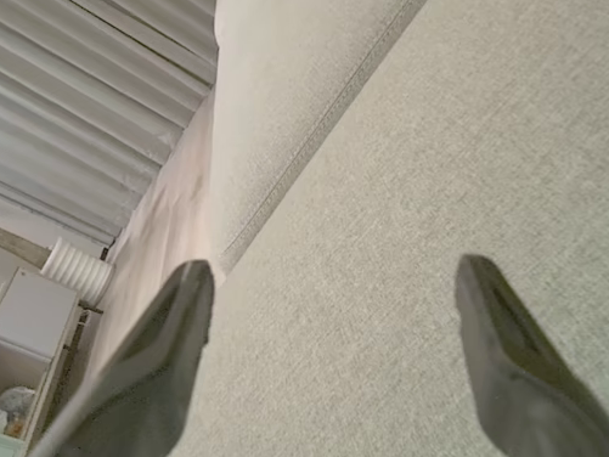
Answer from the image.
> please estimate depth for pixel [310, 136]
I need it in m. Use a full sentence.
Looking through the camera, pixel [310, 136] is about 0.609 m away.
> How distant is pixel [310, 136] from pixel [592, 365] (m)? Use a full sentence.
Measured in 3D, the distance from pixel [592, 365] to pixel [310, 136] is 0.476 m.
> Give the depth of pixel [190, 216] relative to the camera. I need it in m. Use a full sentence.
In this image, the depth of pixel [190, 216] is roughly 2.535 m.
> Which object has the greater depth, pixel [43, 119] or pixel [592, 365]? Use a full sentence.
For pixel [43, 119] versus pixel [592, 365], the deeper object is pixel [43, 119].
> Is the gap between the camera and pixel [351, 233] smaller than 0.1 m? (Y/N)
N
> which is nearer, pixel [103, 114] or pixel [604, 305]
Use a full sentence.
For pixel [103, 114] versus pixel [604, 305], closer to the camera is pixel [604, 305].
